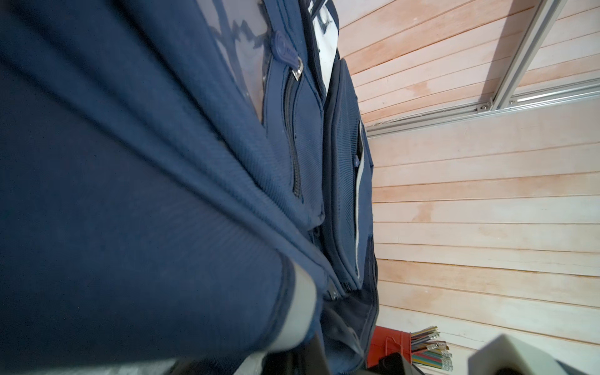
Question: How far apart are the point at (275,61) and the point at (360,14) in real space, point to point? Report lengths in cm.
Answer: About 45.0 cm.

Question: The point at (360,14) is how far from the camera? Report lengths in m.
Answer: Its depth is about 0.439 m.

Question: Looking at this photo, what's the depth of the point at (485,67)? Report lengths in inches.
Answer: Around 21.6 in.

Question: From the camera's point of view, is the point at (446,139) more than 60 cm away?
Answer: Yes

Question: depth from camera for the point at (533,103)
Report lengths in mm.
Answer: I'd say 595 mm.

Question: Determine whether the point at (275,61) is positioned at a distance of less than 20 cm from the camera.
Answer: Yes

